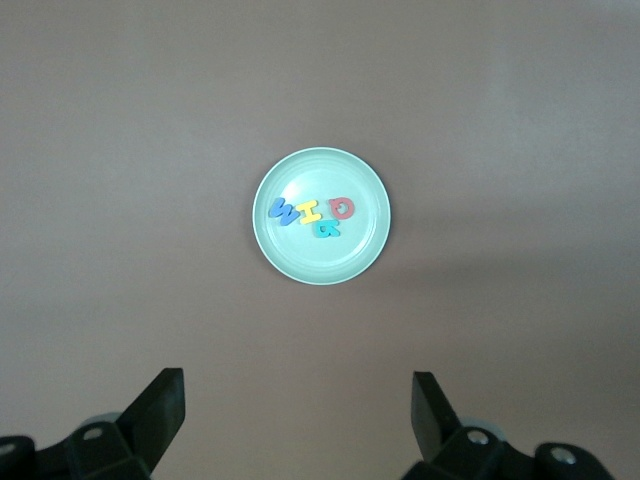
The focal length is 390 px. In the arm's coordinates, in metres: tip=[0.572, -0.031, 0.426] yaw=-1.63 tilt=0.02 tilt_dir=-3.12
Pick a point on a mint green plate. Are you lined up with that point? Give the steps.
Mint green plate: pixel (323, 244)
Spot straight below the gripper: (316, 256)
Error right in the image: about 0.011 m
Error up in the image: about 0.018 m
Image right, in the arm's axes = (cos(yaw), sin(yaw)) = (cos(-1.63), sin(-1.63)) = (-0.059, -0.998)
Image up, in the arm's axes = (-sin(yaw), cos(yaw)) = (0.998, -0.059)
Move = error right * image right + error up * image up = 0.011 * (-0.059, -0.998) + 0.018 * (0.998, -0.059) = (0.017, -0.012) m
Goal = tip + move = (0.572, -0.031) + (0.017, -0.012) = (0.589, -0.043) m
Distance to move = sqrt(0.017^2 + (-0.012)^2) = 0.021 m
Lined up (within 0.02 m)? 0.021 >= 0.02, so no
